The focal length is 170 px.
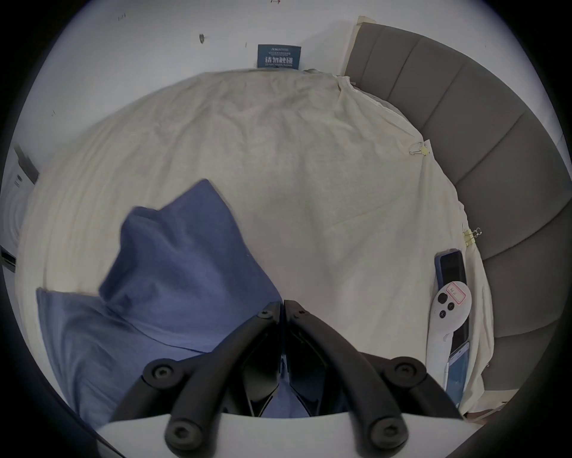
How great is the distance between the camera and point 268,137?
0.238 metres

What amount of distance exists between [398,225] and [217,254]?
21.8 centimetres

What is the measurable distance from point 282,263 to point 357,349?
0.121 m

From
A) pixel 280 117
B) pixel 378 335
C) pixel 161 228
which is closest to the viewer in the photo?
pixel 378 335

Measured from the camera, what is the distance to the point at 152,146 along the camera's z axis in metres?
0.225

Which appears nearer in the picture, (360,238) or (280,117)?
(360,238)

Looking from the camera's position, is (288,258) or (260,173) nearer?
(288,258)

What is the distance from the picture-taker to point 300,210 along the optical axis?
0.619 feet

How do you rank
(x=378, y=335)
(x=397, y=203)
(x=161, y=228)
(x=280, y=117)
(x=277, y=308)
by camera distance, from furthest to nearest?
(x=280, y=117), (x=397, y=203), (x=161, y=228), (x=378, y=335), (x=277, y=308)

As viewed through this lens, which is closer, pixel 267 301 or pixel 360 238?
pixel 267 301

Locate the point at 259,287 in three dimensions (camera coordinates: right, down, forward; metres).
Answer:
(-0.025, 0.055, 0.153)

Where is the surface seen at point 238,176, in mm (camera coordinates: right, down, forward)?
(-60, -67, 203)

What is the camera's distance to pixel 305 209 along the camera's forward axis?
0.190 meters

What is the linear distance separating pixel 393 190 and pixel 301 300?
0.198 metres

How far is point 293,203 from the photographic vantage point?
19.1 centimetres

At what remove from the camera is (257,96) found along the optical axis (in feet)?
1.007

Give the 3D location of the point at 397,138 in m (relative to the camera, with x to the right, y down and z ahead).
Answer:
(0.233, -0.190, 0.271)

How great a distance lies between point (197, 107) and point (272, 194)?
31.2 cm

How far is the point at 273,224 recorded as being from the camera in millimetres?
180

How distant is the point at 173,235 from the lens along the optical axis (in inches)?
6.46

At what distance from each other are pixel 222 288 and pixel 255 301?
0.033 m

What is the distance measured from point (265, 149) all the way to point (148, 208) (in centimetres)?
18.2

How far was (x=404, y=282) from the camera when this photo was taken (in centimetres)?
16.1
